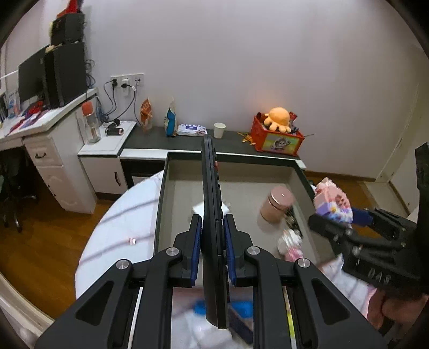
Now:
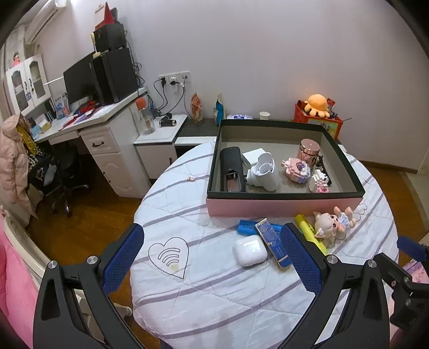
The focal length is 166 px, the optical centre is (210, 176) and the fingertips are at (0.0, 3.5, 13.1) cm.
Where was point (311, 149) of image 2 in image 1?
[283, 204]
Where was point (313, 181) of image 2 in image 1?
[284, 244]
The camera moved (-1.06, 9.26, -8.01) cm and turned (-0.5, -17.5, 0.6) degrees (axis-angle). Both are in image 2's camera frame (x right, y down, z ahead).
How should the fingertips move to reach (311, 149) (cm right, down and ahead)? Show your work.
Same point in image 1: (283, 204)
Lens distortion: too large to triangulate
Estimated depth ≈ 28.3 cm
Right of the camera ≈ 20.2 cm
Down from the camera ≈ -5.3 cm
From the fingertips = (right, down, depth) - fingertips = (20.2, -5.3, 28.3) - (0.0, 3.5, 13.1) = (20.2, -8.8, 15.2) cm
Is that point where the fingertips would close? no
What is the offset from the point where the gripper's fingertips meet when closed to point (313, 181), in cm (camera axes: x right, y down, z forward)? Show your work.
Same point in image 1: (284, 244)
Lens distortion: too large to triangulate
Estimated depth ≈ 25.7 cm
Right of the camera ≈ 18.5 cm
Down from the camera ≈ 0.8 cm
From the fingertips = (right, down, depth) - fingertips = (18.5, 0.8, 25.7) - (0.0, 3.5, 13.1) = (18.5, -2.7, 12.6) cm
Is that point where the fingertips would close? no
